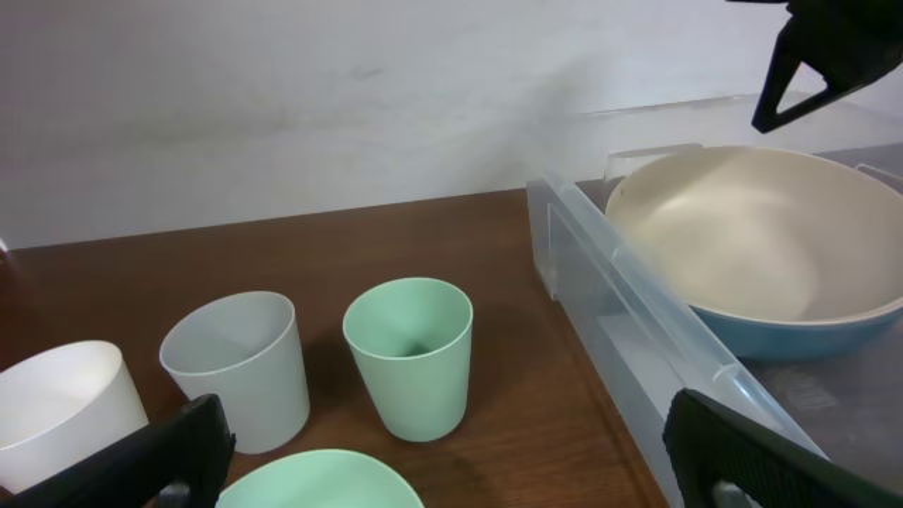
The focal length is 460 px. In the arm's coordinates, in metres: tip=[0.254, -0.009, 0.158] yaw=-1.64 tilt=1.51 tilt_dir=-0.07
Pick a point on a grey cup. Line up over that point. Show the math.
Grey cup: at (236, 370)
Where the gripper would land: below the picture
Error right in the picture ≈ -0.123 m
Error up in the picture ≈ 0.116 m
Picture right, in the arm's axes = (cos(yaw), sin(yaw)) = (cos(-1.64), sin(-1.64)) = (-0.069, -0.998)
Picture up, in the arm's axes = (-sin(yaw), cos(yaw)) = (0.998, -0.069)
Move = error right × picture right + error up × picture up = -0.123 × (-0.069, -0.998) + 0.116 × (0.998, -0.069) = (0.124, 0.115) m
New position = tip + move = (0.254, -0.009) + (0.124, 0.115) = (0.378, 0.106) m
Distance to move = √(0.124² + 0.115²) = 0.169 m
Already lined up (within 0.02 m)? 0.169 ≥ 0.02, so no
